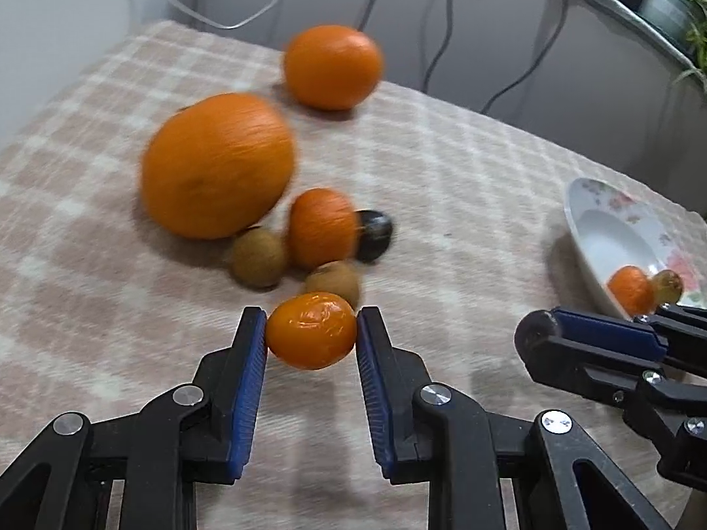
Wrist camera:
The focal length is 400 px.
the big orange near (219, 163)_width (m): 0.069
closer to viewer the dark fruit near (376, 225) vs the smaller mandarin near (310, 331): smaller mandarin
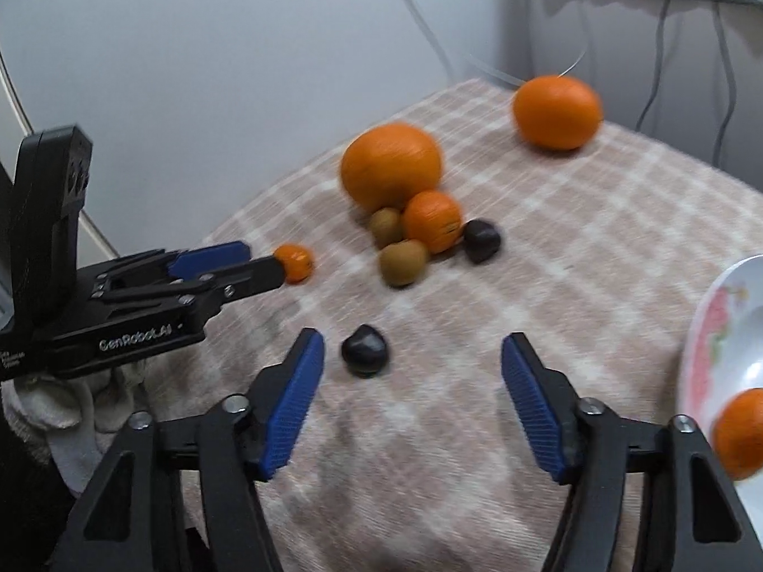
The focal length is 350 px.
the kiwi near (402, 262)_width (m): 0.028
